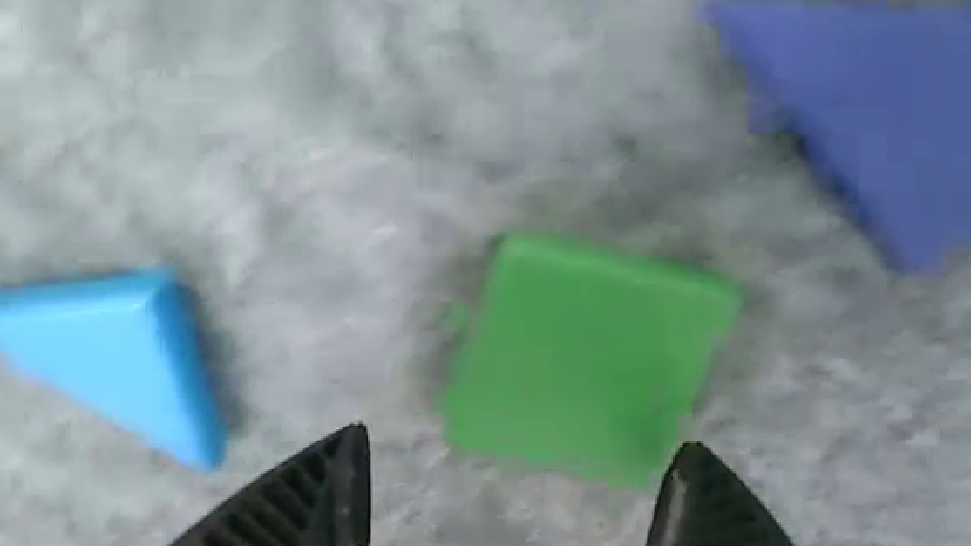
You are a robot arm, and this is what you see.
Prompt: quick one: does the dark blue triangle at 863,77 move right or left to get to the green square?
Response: left

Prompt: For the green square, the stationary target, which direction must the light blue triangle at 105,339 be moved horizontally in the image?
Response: right

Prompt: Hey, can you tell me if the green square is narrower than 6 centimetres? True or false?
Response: True

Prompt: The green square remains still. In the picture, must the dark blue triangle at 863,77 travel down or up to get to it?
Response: down

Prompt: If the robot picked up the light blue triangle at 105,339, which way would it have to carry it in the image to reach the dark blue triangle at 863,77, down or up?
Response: up

